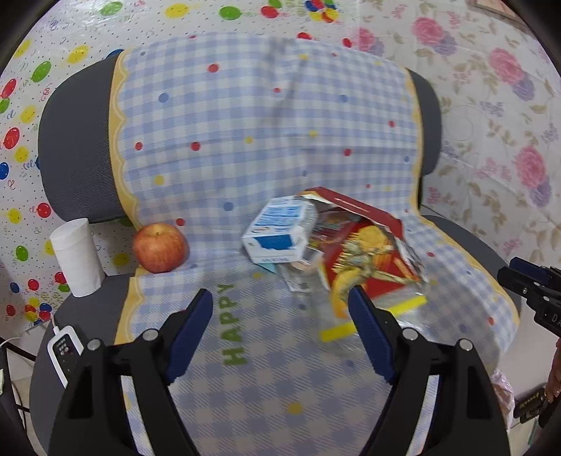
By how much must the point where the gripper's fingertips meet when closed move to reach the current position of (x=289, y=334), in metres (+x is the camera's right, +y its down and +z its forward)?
(0.010, 0.061, 0.067)

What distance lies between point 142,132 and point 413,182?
1.733ft

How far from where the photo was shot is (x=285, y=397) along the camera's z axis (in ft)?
0.480

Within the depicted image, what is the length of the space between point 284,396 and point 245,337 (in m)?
0.075

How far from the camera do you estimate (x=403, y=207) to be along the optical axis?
0.432 meters

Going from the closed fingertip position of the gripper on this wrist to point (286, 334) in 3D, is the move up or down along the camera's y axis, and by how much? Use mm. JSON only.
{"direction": "down", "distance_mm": 61}

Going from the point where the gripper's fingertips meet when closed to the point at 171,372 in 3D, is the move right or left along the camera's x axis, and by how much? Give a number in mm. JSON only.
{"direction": "left", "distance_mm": 38}

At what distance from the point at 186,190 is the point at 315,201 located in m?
0.183

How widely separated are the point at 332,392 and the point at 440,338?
0.147m

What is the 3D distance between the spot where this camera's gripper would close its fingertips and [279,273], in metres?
0.141

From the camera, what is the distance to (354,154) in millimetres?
347

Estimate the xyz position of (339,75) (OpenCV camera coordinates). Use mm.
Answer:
(104, -279, 285)

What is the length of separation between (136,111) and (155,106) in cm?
2.9

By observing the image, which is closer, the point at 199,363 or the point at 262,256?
the point at 199,363

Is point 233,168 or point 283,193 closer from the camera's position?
point 233,168

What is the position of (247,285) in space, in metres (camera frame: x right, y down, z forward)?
(-0.040, 0.059, 0.259)

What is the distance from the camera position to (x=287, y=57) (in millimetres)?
250

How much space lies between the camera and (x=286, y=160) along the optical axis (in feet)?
1.015

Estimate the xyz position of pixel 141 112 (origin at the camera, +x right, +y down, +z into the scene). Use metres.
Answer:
(-0.187, -0.169, 0.211)

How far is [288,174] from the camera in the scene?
1.061 feet

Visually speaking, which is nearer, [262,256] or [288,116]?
[262,256]

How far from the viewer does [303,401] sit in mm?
142

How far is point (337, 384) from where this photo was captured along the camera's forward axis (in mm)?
149

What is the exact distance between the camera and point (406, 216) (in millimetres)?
425

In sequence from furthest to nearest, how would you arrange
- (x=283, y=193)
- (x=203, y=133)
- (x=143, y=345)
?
(x=283, y=193) → (x=203, y=133) → (x=143, y=345)

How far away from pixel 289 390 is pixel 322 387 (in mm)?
28

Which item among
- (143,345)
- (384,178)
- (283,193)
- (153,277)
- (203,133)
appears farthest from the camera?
(384,178)
